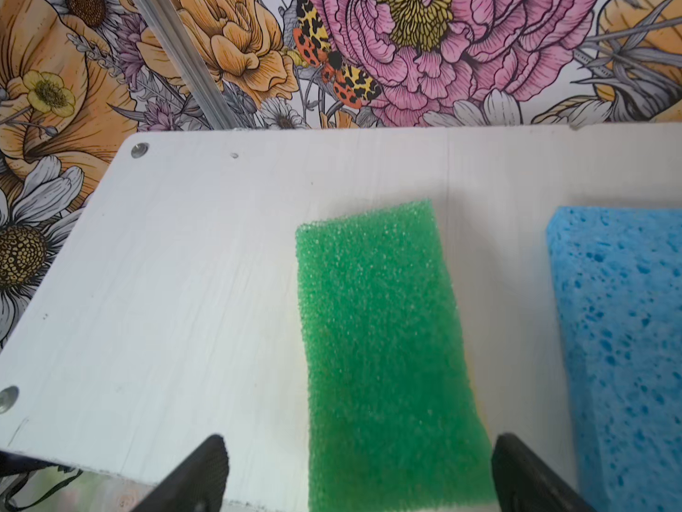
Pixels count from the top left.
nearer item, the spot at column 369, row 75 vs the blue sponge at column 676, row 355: the blue sponge at column 676, row 355
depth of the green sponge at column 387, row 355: 11.9 cm
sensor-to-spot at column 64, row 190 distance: 58.7 cm
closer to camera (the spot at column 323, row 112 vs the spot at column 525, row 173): the spot at column 525, row 173
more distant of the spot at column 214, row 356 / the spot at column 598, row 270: the spot at column 214, row 356
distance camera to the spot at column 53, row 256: 60.7 cm
